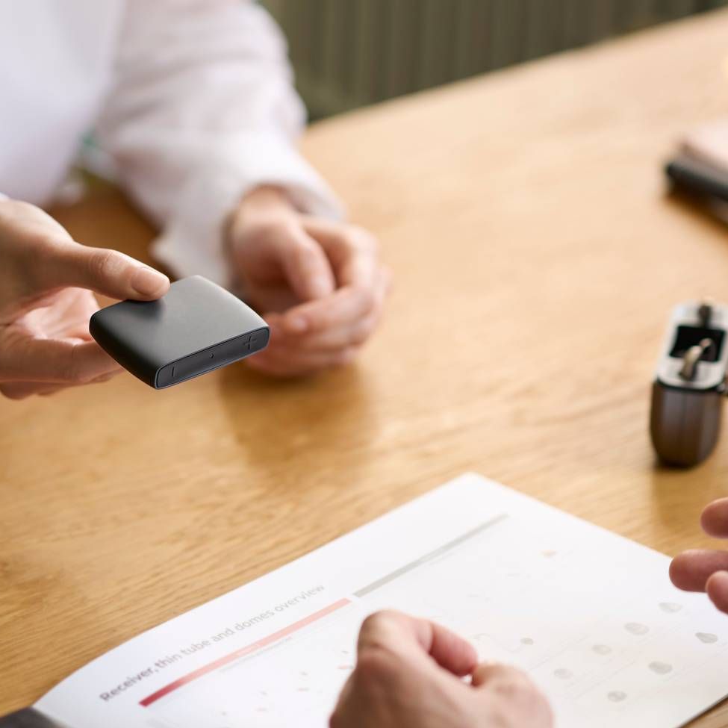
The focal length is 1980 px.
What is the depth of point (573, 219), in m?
1.193
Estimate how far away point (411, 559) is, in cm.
88.9
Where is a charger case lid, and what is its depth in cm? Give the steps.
Position in the image: (179, 331)
Edge pixels: (95, 339), (267, 325)
Apparent size = √((267 − 95)² + (339 − 325)²) = 173 px
Actual size ≈ 7.5 cm
Depth = focal length × actual size ÷ apparent size = 1980 × 7.5 ÷ 173 = 85.8 cm
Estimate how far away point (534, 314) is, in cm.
109.2
